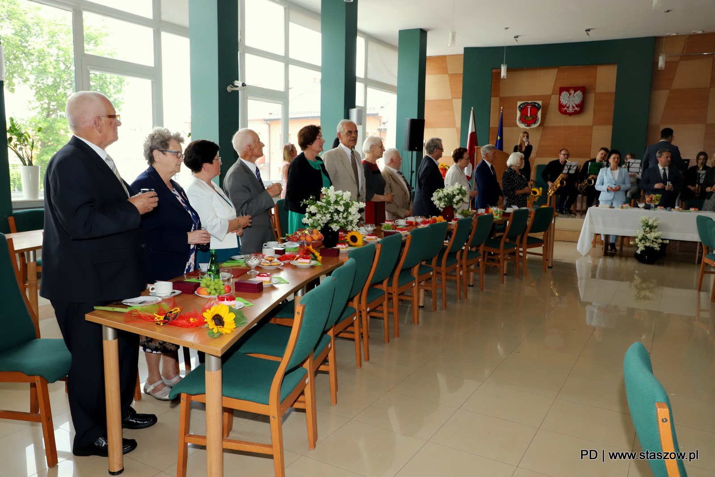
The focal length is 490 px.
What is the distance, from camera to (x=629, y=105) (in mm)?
12102

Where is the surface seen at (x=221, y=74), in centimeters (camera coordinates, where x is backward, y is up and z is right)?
(-660, 218, -181)

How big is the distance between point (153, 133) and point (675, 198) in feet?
29.9

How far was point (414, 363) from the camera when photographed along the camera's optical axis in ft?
12.8

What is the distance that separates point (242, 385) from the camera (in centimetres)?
224

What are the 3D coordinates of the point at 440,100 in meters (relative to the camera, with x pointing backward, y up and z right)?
(-14.34, 3.99, 2.41)

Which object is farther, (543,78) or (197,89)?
(543,78)

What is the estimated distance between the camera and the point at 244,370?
239 cm

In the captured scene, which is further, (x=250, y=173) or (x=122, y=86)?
(x=122, y=86)

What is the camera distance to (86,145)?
7.77 ft

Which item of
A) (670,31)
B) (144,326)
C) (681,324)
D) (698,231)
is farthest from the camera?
(670,31)

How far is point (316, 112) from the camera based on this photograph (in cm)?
1115

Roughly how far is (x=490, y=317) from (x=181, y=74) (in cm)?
623

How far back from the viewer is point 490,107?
13.6 meters

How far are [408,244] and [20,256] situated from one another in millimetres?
3496

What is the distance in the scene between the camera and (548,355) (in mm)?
4102

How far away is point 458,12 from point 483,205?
495cm

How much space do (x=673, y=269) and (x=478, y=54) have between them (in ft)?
26.2

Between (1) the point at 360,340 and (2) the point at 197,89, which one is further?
(2) the point at 197,89

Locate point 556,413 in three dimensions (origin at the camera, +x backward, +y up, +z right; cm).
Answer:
(-314, -111, 126)

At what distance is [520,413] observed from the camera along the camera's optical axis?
3.12 m

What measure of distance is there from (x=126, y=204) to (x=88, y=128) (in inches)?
16.2

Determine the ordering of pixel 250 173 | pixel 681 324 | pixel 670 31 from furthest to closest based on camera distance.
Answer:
pixel 670 31 > pixel 681 324 > pixel 250 173
